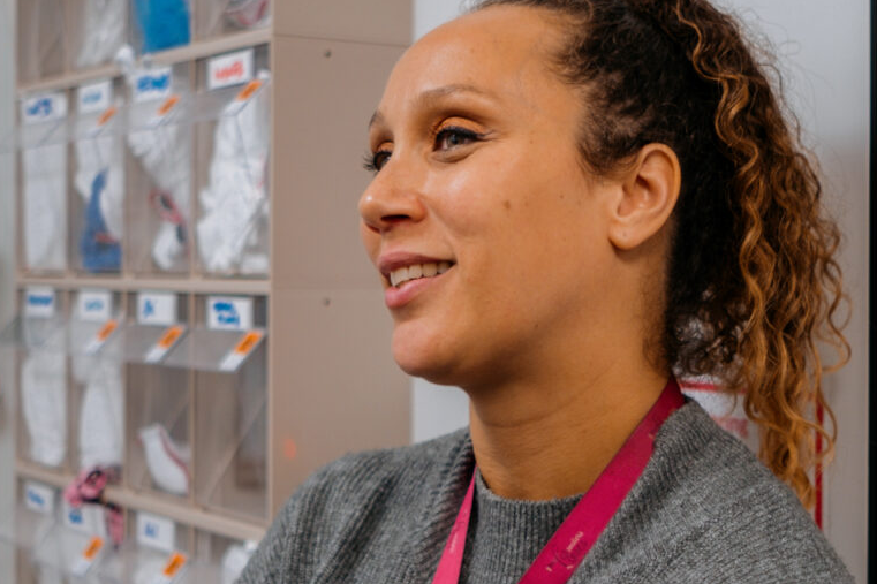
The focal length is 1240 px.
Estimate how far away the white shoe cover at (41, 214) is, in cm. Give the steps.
Edge pixels: (44, 144), (44, 271)
True span ≈ 24.6 cm
Span in pixels = 271 - 144 = 127 px
Distance = focal length * true span / span in pixels = 1240 * 24.6 / 127 = 240.2 cm
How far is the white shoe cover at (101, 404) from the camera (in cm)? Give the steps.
Edge pixels: (103, 353), (103, 468)
True span ≈ 20.5 cm
Span in pixels = 468 - 353 = 115 px
Distance = focal length * true span / span in pixels = 1240 * 20.5 / 115 = 221.0 cm
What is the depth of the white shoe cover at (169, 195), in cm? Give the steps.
Edge pixels: (154, 103), (175, 271)
True span ≈ 27.1 cm
Span in pixels = sqrt((175 - 154)^2 + (271 - 103)^2) = 169 px
Distance = focal length * true span / span in pixels = 1240 * 27.1 / 169 = 198.8 cm
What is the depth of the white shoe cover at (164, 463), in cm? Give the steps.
Edge pixels: (157, 422), (179, 495)
True span ≈ 12.5 cm
Span in pixels = sqrt((179 - 157)^2 + (495 - 422)^2) = 76 px
Distance = focal length * true span / span in pixels = 1240 * 12.5 / 76 = 203.9 cm
